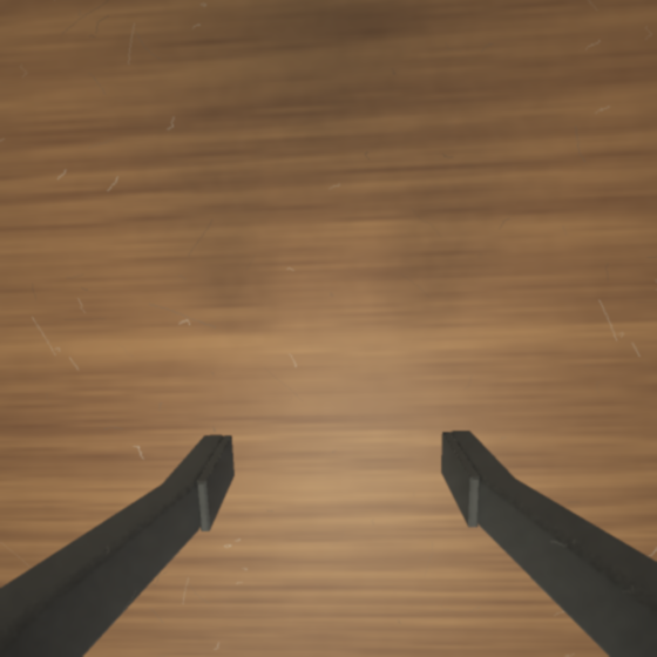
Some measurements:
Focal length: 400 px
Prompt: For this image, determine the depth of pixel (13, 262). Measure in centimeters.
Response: 18.2 centimetres

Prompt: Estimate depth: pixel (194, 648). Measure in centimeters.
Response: 20.8 centimetres

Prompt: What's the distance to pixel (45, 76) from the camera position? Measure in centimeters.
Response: 16.9 centimetres

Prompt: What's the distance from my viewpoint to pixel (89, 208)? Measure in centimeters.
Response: 17.6 centimetres

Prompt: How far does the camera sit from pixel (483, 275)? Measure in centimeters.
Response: 17.3 centimetres

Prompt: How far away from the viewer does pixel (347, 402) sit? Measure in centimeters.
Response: 18.5 centimetres

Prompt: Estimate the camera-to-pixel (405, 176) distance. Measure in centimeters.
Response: 16.9 centimetres

